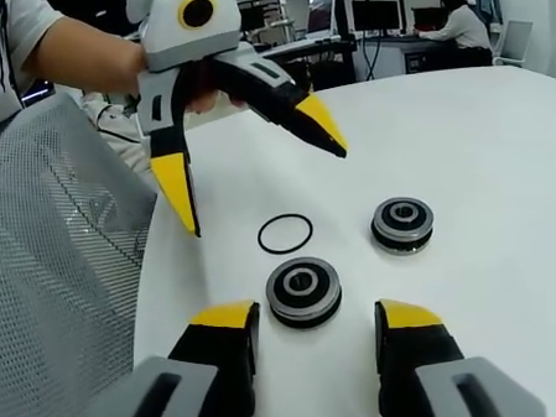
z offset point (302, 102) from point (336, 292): 35 mm
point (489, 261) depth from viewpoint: 128 mm
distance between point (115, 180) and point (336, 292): 268 mm
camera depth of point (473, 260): 134 mm
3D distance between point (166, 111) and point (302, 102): 93 mm
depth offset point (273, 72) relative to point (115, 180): -85 mm
